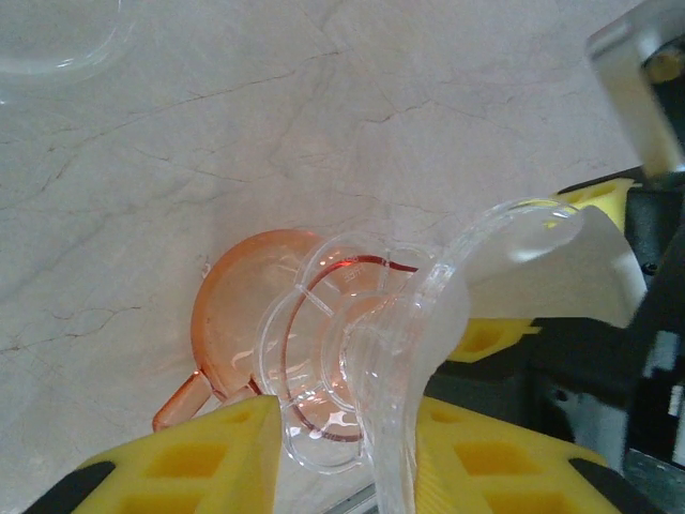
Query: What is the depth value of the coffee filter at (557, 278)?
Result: 11 cm
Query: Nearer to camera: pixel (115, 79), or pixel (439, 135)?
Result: pixel (115, 79)
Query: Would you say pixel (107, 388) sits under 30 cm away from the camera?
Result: yes
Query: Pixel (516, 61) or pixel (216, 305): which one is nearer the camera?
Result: pixel (216, 305)
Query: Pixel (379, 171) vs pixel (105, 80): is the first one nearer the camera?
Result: no
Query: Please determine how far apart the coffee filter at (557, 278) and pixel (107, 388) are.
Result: 20 cm
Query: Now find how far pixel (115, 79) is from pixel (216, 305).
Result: 12 cm
